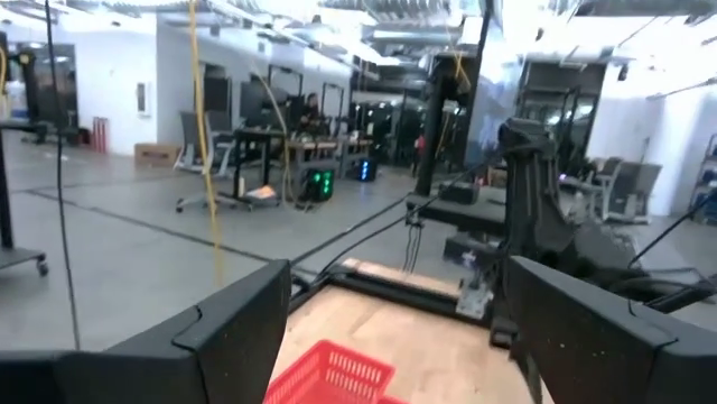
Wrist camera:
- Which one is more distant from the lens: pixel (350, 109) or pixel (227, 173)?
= pixel (350, 109)
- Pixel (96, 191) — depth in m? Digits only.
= 4.30
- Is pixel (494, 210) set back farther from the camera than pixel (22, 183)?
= no
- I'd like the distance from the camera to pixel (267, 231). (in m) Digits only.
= 3.61
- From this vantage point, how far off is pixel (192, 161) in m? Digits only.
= 3.97
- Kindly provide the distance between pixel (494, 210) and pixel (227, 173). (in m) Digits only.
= 3.67
